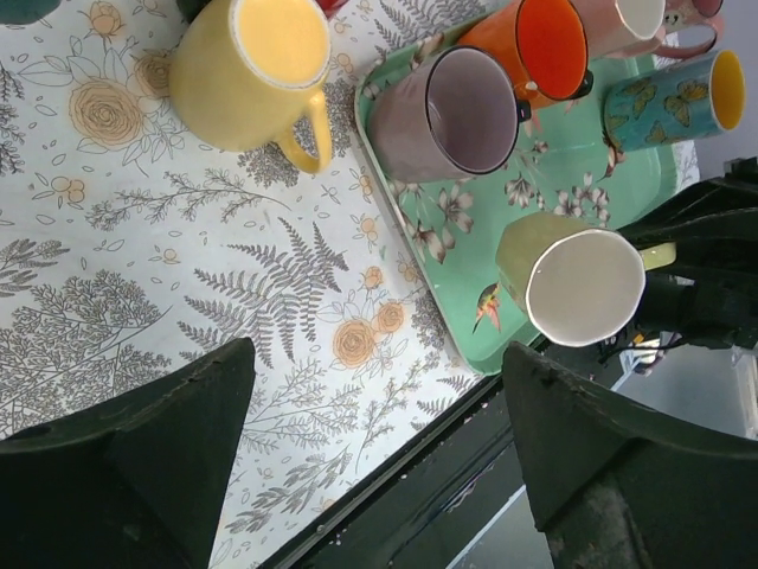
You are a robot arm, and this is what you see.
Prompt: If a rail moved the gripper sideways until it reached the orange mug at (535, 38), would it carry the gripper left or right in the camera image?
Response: right

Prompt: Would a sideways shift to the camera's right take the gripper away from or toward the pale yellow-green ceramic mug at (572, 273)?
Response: toward

